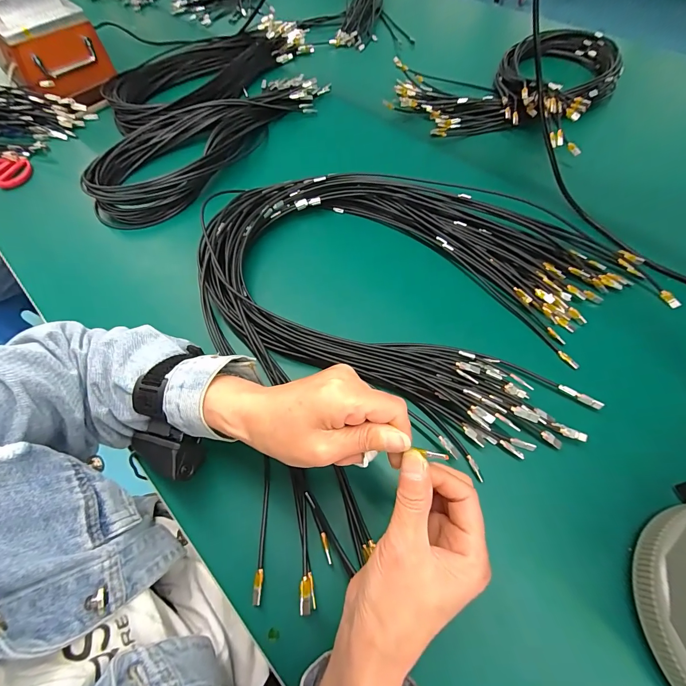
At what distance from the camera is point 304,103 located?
632mm

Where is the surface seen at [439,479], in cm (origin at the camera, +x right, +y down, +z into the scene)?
(6.1, 8.6, 20.6)

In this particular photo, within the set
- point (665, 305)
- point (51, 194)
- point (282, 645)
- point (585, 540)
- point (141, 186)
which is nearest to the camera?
point (282, 645)

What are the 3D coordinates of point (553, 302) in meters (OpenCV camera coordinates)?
(0.250, -0.048, 0.389)

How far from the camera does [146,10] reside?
96.9cm

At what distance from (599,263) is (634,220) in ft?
0.530

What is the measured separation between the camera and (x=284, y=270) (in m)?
0.465

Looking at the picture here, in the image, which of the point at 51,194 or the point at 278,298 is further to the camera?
the point at 51,194

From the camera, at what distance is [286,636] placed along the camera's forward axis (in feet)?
0.853

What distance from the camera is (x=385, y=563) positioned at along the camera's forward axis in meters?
0.180

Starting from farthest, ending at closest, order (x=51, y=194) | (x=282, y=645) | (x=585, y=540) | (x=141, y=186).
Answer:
(x=51, y=194) → (x=141, y=186) → (x=585, y=540) → (x=282, y=645)

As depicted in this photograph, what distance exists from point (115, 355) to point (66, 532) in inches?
5.09

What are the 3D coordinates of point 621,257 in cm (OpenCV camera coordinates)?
(35.8, -11.0, 42.1)

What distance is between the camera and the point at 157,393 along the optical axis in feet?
0.847

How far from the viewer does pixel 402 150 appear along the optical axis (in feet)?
1.996

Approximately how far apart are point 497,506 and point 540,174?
1.684ft

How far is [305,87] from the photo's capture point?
0.631 metres

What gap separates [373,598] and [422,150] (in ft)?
2.097

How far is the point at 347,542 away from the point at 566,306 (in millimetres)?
353

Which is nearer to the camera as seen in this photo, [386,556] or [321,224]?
[386,556]

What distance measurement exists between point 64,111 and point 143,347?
0.675 metres

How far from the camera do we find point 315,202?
1.577ft

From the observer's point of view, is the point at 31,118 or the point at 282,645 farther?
the point at 31,118
